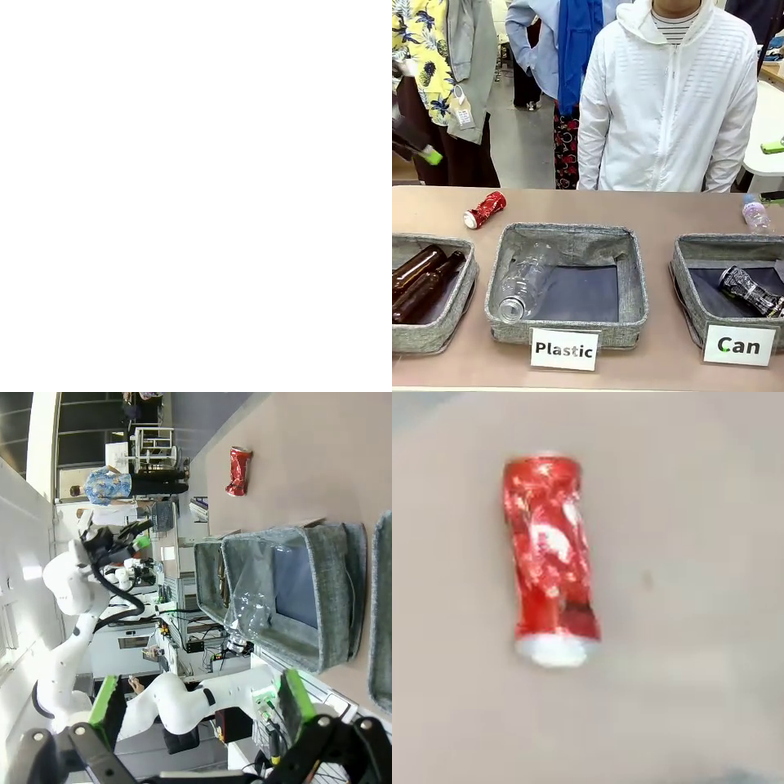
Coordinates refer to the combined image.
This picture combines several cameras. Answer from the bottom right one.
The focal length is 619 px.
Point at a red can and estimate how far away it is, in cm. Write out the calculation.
Position in the image: (551, 558)
Endpoints: (541, 457), (560, 667)
Apparent size = sqrt((560 - 541)^2 + (667 - 457)^2) = 211 px
True size: about 12.7 cm
Distance from the camera = focal length * true size / apparent size = 619 * 12.7 / 211 = 37.3 cm
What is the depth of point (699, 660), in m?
0.40
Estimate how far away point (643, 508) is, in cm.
40.7
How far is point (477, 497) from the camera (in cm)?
38.7
